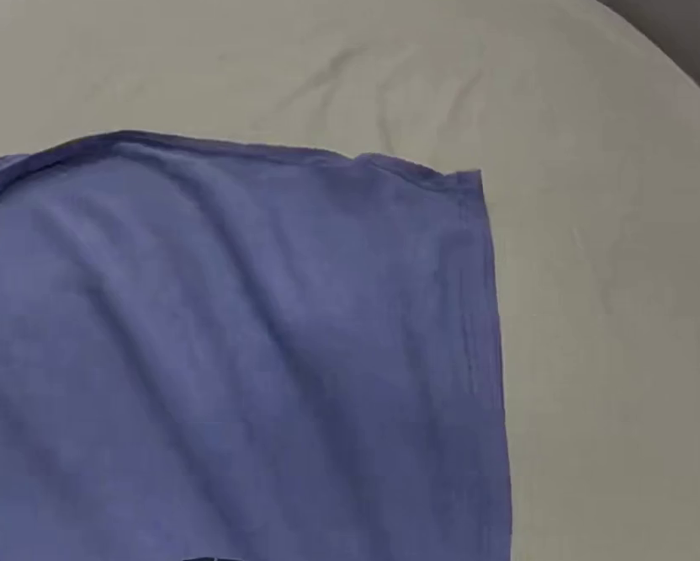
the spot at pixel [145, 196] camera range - 0.323 m
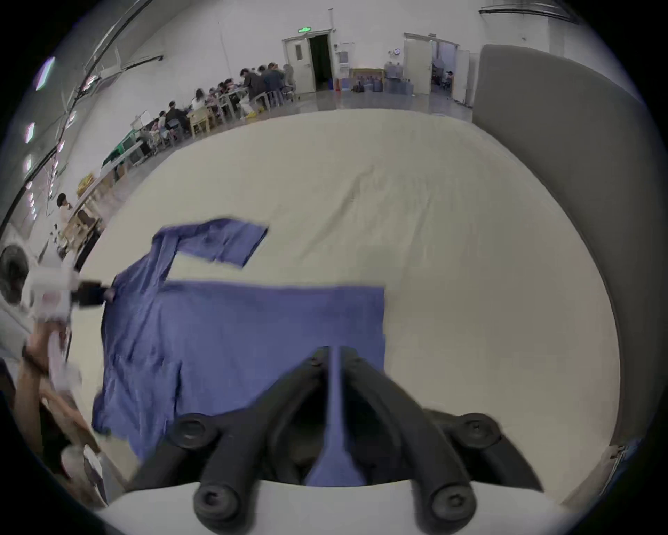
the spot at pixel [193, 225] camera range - 0.357 m
